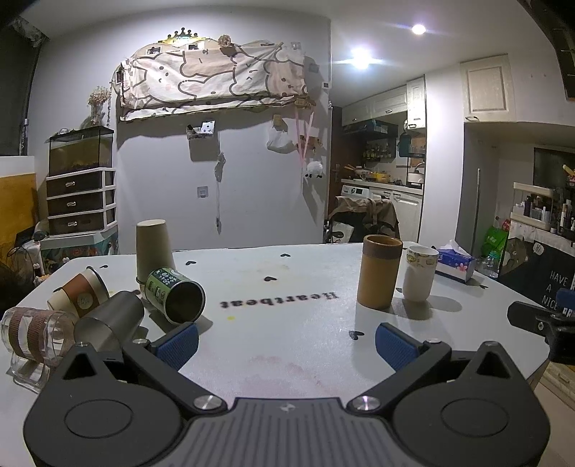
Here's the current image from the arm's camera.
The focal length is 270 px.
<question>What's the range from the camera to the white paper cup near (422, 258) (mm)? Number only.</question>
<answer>433</answer>
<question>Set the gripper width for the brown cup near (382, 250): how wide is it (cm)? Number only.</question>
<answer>6.5</answer>
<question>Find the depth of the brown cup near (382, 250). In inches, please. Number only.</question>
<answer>16.3</answer>
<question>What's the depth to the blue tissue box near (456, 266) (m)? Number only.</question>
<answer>0.559</answer>
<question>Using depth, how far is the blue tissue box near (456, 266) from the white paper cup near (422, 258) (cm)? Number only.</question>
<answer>21.3</answer>
